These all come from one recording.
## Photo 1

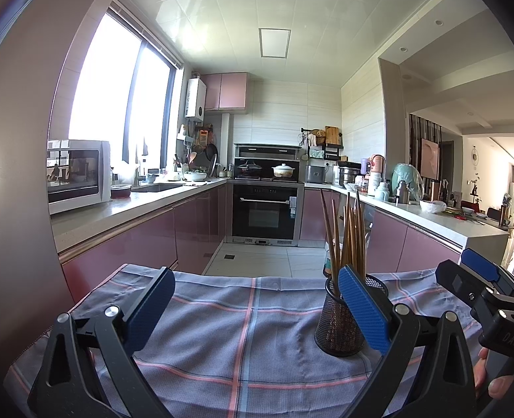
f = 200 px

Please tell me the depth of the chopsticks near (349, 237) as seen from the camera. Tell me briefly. About 0.28 metres from the camera.
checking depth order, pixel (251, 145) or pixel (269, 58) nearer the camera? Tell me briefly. Pixel (269, 58), it seems.
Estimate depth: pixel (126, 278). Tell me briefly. It's 0.35 metres away.
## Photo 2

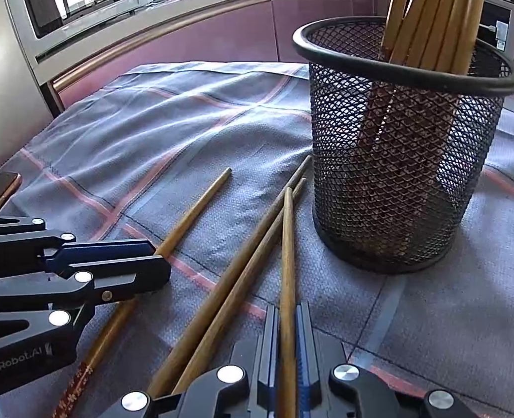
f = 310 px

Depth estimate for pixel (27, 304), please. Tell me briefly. Pixel (27, 304) sits about 0.08 metres away.
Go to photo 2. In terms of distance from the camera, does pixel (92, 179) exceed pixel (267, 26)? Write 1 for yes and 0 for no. 0
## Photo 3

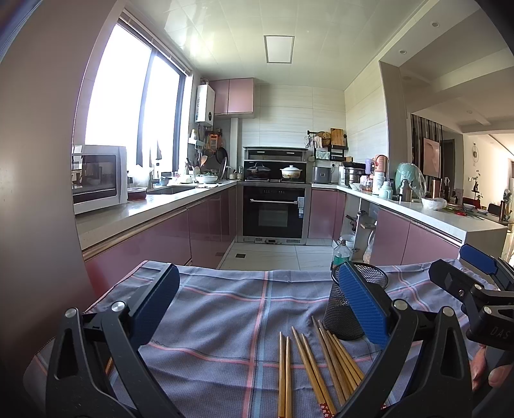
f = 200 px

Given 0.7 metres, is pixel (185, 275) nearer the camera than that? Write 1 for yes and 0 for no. 1
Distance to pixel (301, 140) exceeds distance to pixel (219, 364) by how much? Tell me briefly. My estimate is 2.59 metres.
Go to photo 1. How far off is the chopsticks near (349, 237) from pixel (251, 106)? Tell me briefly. approx 2.88 metres
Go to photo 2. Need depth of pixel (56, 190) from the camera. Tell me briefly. It's 0.23 metres away.
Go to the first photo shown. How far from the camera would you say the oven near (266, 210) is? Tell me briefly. 2.43 metres or so.
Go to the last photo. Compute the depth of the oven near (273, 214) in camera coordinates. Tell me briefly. Its depth is about 2.46 metres.
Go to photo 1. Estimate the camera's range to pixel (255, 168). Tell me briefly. Somewhere near 2.49 metres.
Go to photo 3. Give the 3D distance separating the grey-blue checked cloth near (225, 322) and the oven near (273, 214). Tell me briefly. Somewhere around 2.21 metres.
